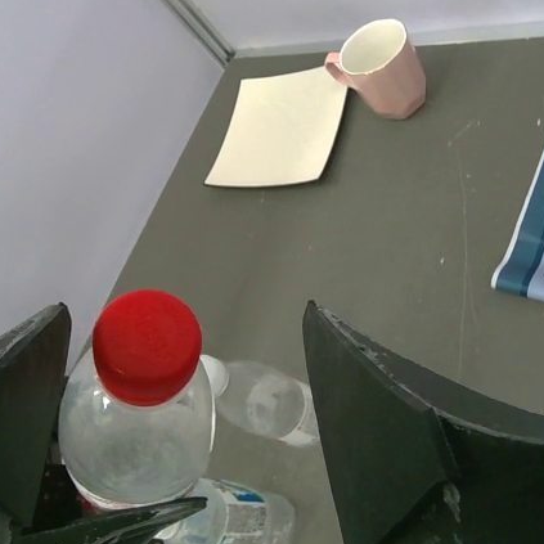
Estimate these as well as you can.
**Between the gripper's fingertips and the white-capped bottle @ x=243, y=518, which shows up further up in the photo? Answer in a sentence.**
In the photo, the gripper's fingertips appear further up.

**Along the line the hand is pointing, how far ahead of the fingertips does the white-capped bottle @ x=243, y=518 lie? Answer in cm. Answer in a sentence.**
The forward distance from the fingertips along the approach axis to the white-capped bottle @ x=243, y=518 is 2.3 cm.

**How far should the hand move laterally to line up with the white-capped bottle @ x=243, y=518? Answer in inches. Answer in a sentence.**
The TCP must translate sideways to align with the white-capped bottle @ x=243, y=518, by 1.8 in to the right.

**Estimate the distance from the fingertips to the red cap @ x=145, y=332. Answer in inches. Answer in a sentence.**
The red cap @ x=145, y=332 lies roughly 0.6 in from the fingertips.

